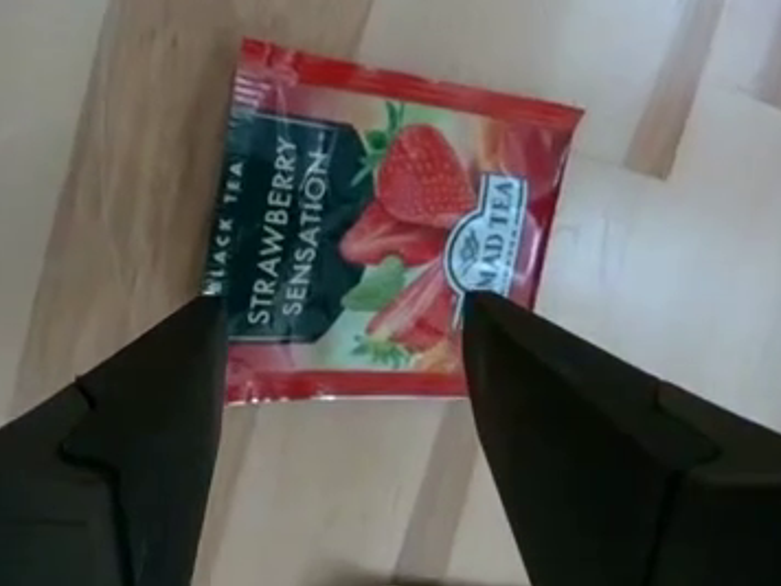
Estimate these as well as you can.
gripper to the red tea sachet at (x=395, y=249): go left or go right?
Right
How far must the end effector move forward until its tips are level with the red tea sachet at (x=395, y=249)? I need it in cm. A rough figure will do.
3 cm
